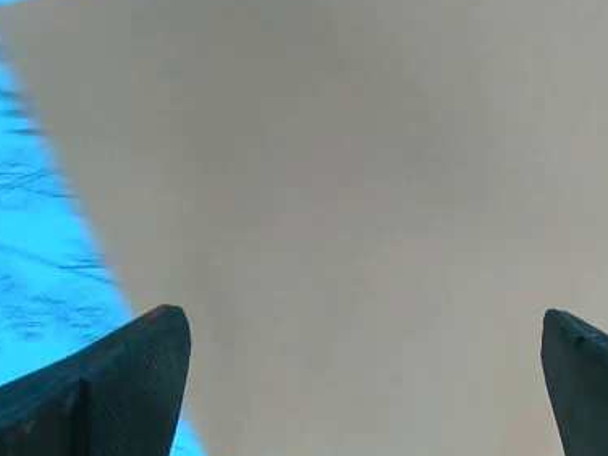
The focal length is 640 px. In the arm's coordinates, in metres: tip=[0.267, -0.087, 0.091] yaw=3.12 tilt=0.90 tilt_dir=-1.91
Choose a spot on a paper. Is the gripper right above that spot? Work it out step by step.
Paper: pixel (469, 97)
Spot straight below the gripper: (282, 287)
Error right in the image ≈ 0.071 m
Error up in the image ≈ 0.070 m
Image right, in the arm's axes = (cos(yaw), sin(yaw)) = (cos(3.12), sin(3.12)) = (-1.000, 0.022)
Image up, in the arm's axes = (-sin(yaw), cos(yaw)) = (-0.022, -1.000)
Move = error right × image right + error up × image up = 0.071 × (-1.000, 0.022) + 0.070 × (-0.022, -1.000) = (-0.073, -0.068) m
Goal = tip + move = (0.267, -0.087) + (-0.073, -0.068) = (0.194, -0.155) m
Distance to move = √((-0.073)² + (-0.068)²) = 0.100 m
Lined up (within 0.02 m)? 0.100 ≥ 0.02, so no
